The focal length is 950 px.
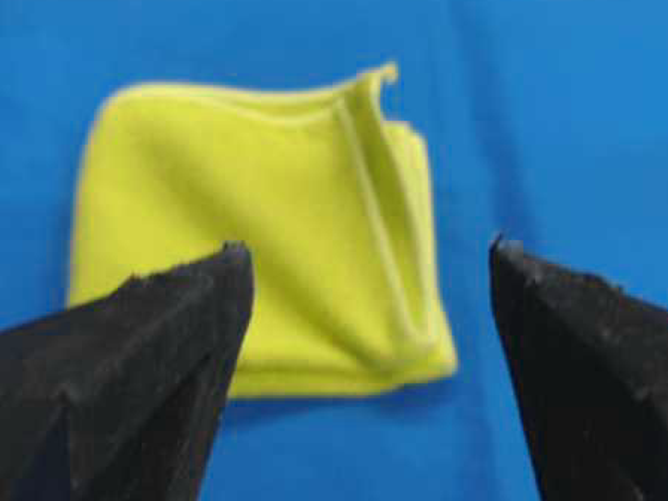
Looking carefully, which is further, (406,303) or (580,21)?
(580,21)

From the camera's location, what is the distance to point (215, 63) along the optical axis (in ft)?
1.557

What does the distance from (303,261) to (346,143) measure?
0.061 m

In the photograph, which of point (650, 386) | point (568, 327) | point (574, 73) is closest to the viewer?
point (650, 386)

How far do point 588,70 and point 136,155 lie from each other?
22.3cm

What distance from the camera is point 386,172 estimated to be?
1.320 feet

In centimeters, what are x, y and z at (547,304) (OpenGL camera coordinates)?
(2.9, -0.7, -12.7)

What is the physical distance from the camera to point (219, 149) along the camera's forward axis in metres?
0.421

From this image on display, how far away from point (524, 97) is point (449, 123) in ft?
0.133

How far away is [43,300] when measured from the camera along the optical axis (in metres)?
0.400

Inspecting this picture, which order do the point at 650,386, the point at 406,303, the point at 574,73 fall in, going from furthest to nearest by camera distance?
the point at 574,73 → the point at 406,303 → the point at 650,386

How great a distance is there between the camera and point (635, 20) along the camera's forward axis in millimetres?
485

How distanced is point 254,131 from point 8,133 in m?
0.121

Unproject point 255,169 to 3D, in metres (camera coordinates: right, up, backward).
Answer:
(-0.035, 0.036, -0.422)

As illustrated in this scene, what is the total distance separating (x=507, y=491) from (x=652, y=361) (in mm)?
259

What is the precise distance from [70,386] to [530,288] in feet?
0.226

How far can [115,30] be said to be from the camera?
49.1 centimetres

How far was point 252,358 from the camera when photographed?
1.209 ft

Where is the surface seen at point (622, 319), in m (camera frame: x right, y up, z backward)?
(0.036, -0.009, -0.117)

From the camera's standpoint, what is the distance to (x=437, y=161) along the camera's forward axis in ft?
1.428

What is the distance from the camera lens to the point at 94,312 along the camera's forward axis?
12.3 centimetres

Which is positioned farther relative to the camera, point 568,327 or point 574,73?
point 574,73

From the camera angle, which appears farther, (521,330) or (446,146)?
(446,146)
